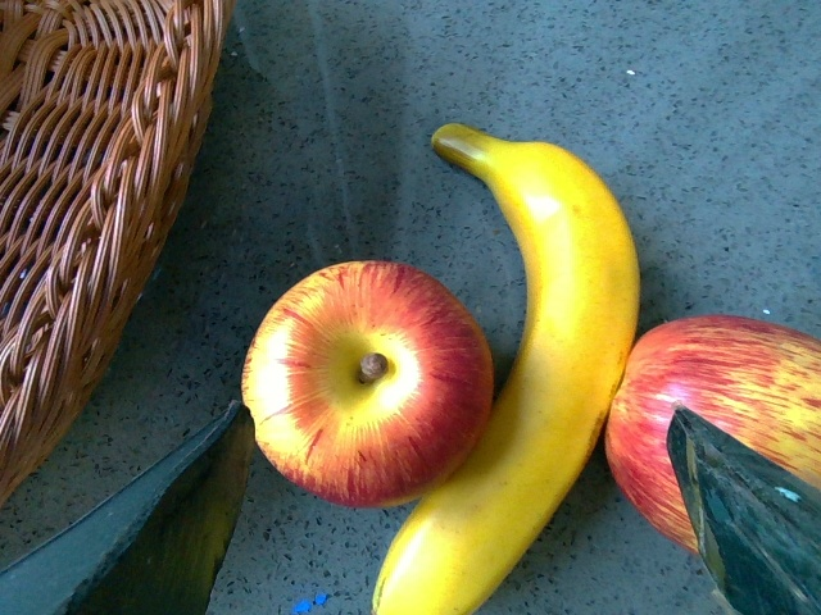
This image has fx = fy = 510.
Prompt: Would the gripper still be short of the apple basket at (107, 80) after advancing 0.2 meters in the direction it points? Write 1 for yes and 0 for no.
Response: 0

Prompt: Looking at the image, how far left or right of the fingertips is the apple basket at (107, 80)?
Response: For the apple basket at (107, 80): 13.3 centimeters left.

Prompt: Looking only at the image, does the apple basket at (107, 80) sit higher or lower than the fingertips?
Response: The apple basket at (107, 80) is higher in the image.

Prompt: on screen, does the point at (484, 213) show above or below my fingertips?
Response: In the frame, the point at (484, 213) is above the fingertips.

